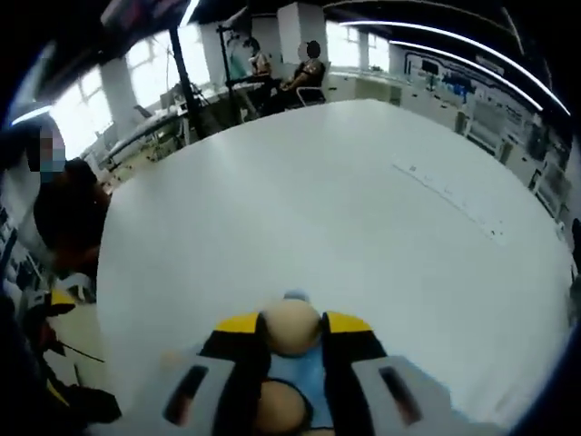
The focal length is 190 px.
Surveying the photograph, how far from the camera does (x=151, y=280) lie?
0.199 metres

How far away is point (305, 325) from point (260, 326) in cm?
2.5

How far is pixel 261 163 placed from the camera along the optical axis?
1.177 feet

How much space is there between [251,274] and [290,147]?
299 mm

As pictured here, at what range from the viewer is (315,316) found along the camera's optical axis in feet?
0.334

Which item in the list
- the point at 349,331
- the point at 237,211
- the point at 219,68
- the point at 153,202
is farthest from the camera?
the point at 219,68

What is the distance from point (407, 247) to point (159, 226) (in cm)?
37.4

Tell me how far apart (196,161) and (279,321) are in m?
0.436

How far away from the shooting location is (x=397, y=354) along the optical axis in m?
0.129

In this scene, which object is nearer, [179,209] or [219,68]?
[179,209]

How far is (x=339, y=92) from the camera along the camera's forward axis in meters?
2.581

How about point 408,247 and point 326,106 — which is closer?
point 408,247

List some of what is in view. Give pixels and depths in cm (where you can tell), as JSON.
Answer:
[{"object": "light blue egg tray", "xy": [305, 381]}, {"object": "white desk", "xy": [318, 218], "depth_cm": 25.1}]

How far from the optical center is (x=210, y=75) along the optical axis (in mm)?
2897

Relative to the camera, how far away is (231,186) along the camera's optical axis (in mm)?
315

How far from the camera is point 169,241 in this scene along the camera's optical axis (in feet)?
0.797

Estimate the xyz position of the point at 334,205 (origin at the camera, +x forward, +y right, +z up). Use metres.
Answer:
(0.264, 0.058, 0.027)

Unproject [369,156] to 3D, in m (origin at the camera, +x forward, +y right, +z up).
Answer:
(0.355, 0.159, 0.141)
